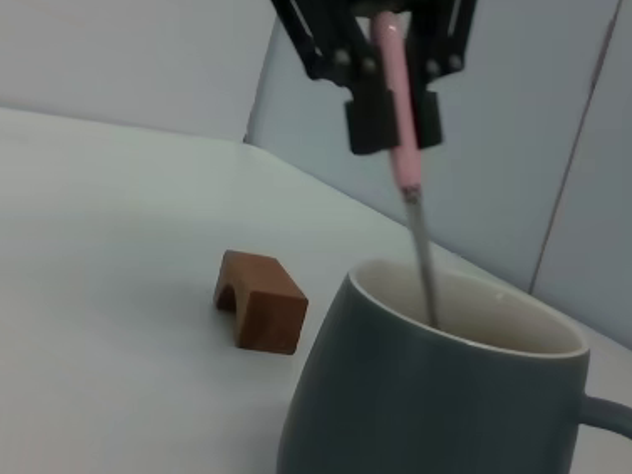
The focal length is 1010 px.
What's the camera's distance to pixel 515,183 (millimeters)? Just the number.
738

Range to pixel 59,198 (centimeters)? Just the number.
63.9

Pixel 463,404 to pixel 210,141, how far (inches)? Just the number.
28.1

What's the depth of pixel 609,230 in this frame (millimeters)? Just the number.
674

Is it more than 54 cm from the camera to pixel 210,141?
yes

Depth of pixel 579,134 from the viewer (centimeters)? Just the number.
69.4

